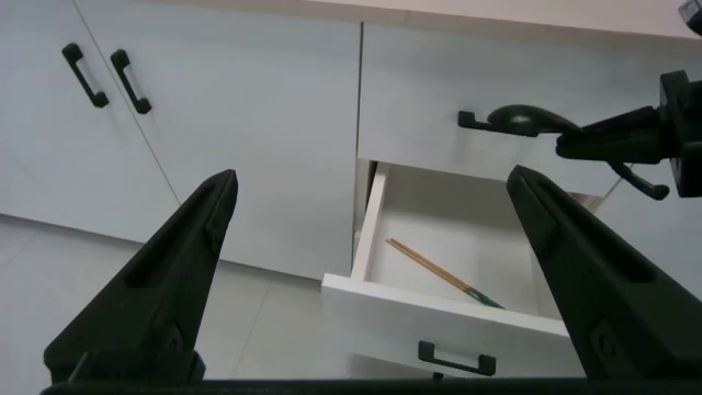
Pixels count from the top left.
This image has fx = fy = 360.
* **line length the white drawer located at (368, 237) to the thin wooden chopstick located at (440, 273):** 19.0 cm
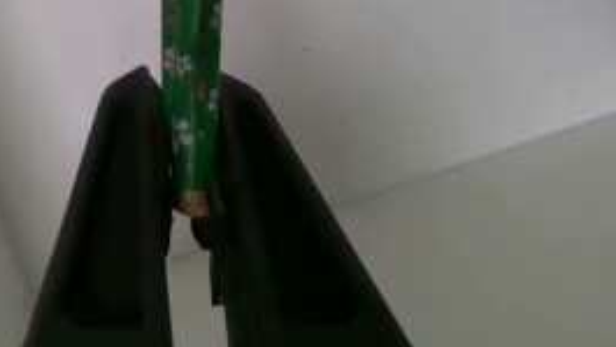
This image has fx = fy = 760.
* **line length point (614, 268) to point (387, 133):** 9.6 cm
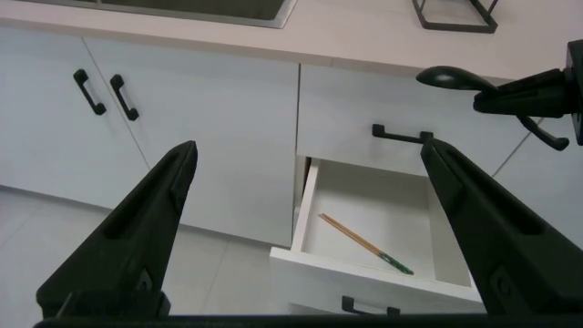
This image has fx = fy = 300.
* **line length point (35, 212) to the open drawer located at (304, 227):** 116.1 cm
